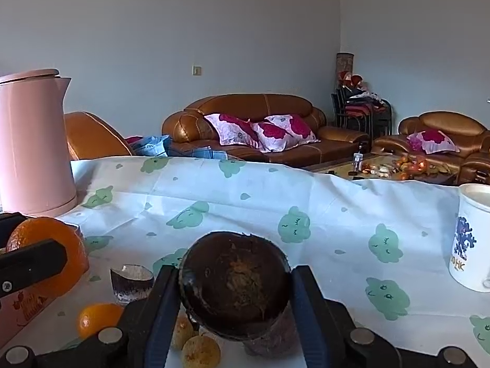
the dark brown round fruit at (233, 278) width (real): 4 centimetres.
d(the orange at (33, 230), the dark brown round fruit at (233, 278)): 12 centimetres.
